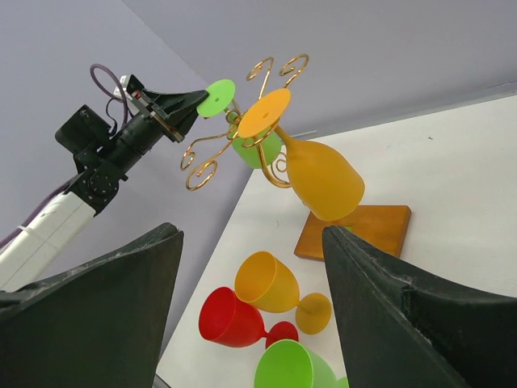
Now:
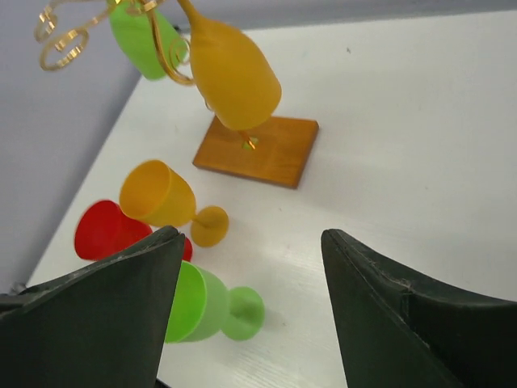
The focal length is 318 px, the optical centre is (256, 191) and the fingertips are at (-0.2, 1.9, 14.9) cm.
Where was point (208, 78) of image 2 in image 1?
[302, 183]
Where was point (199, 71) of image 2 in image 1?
[293, 178]
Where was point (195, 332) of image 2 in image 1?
out of view
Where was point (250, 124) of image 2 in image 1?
[339, 214]
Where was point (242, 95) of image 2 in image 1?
[330, 192]
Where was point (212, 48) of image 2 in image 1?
[303, 160]
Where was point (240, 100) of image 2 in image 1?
[329, 196]
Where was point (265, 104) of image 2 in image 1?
[351, 197]
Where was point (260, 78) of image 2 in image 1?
[344, 177]
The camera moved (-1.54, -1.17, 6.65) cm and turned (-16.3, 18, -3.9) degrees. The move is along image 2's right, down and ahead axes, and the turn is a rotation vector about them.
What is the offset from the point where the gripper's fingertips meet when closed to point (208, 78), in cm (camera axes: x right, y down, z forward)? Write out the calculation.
In image 1: (302, 183)
Lens distortion: small
Without the rotation = (302, 183) rotated by (16.3, -18, 3.9) degrees = (204, 88)
Shift in y = 88 - 78 = 10 px
Pixels from centre = 88 - 191 = -103 px
Depth = (focal length · move down - pixels from centre · move ahead) / shift = (318 · (-1.17) - (-103) · 6.65) / 10 = (-372.06 - (-684.95)) / 10 = 312.89 / 10 = 31.3 cm
Right of the camera = (x - centre x) · depth / focal length = (208 - 256) · 31.3 / 318 = -4.7 cm
Down from the camera = (y - centre y) · depth / focal length = (78 - 191) · 31.3 / 318 = -11.1 cm
Offset = (right, down, depth) - fingertips = (-4.7, -11.1, 31.3) - (-0.2, 1.9, 14.9) = (-4.5, -13.0, 16.4) cm
Between the fingers? no
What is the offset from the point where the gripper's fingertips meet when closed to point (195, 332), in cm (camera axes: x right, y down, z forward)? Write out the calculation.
In image 1: out of view, so can't triangulate
Depth by eye ≈ 31.5 cm
Right of the camera = (x - centre x) · depth / focal length = (195 - 256) · 31.5 / 318 = -6.0 cm
Down from the camera = (y - centre y) · depth / focal length = (332 - 191) · 31.5 / 318 = 14.0 cm
Offset = (right, down, depth) - fingertips = (-6.0, 14.0, 31.5) - (-0.2, 1.9, 14.9) = (-5.8, 12.1, 16.6) cm
Between the fingers? no
